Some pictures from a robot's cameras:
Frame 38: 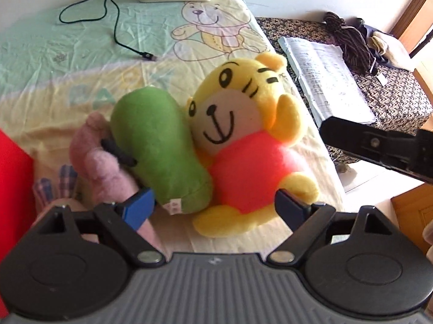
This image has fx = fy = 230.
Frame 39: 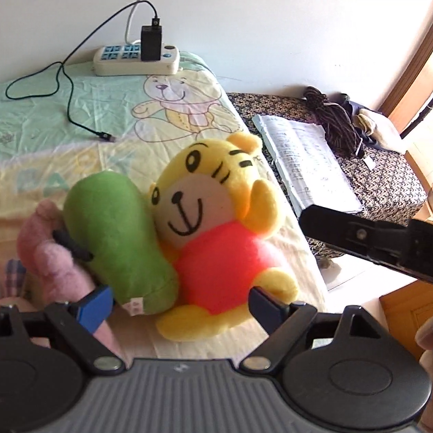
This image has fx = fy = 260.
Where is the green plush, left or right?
left

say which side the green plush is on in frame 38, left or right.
left

